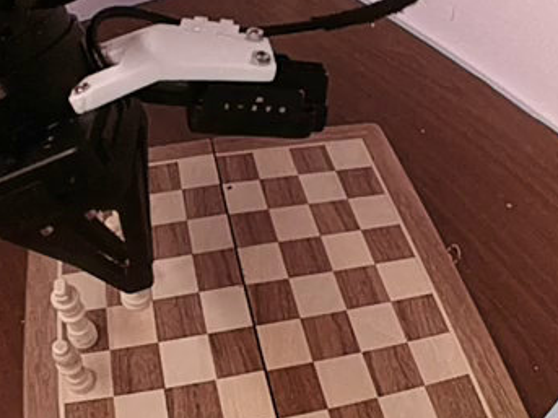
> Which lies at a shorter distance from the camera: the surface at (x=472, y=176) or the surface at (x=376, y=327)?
The surface at (x=376, y=327).
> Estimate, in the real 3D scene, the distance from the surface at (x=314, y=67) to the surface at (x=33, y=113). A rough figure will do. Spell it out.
One hundred six millimetres.
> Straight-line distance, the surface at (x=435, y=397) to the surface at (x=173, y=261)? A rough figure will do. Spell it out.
One hundred eighty-six millimetres.
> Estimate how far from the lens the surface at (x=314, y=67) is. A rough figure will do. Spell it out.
Two hundred nine millimetres.
